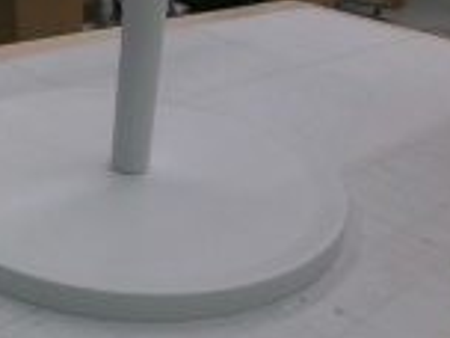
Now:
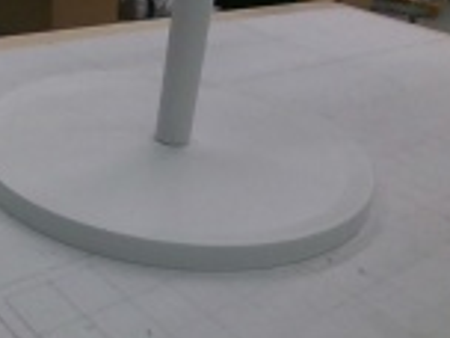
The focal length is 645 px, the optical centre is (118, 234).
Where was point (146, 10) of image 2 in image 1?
[113, 11]
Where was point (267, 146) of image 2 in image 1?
[232, 170]
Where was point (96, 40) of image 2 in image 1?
[51, 54]
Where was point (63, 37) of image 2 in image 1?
[16, 52]
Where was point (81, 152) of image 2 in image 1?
[30, 187]
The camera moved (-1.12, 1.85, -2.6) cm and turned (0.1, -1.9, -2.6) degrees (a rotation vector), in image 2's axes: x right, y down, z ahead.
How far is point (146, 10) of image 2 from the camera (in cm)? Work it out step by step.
Match in image 1: (113, 11)
Lens distortion: small
With the camera's turn undone = (113, 11) rotated by (-0.1, 1.9, 2.6) degrees = (144, 13)
Parallax in y = 13 − 10 = 3 px, too small to triangulate
Depth ≈ 239.5 cm
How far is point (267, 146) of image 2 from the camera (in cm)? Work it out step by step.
Match in image 1: (232, 170)
Lens distortion: small
With the camera's turn undone = (232, 170) rotated by (-0.1, 1.9, 2.6) degrees = (257, 176)
Parallax in y = 176 − 146 = 30 px
Pixels from centre = 176 − 234 = -58 px
Depth = (focal length × move down − pixels from centre × move ahead) / parallax = (645 × 1.85 − (-58) × (-2.6)) / 30 = (1193.25 − 150.8) / 30 = 1042.45 / 30 = 34.7 cm
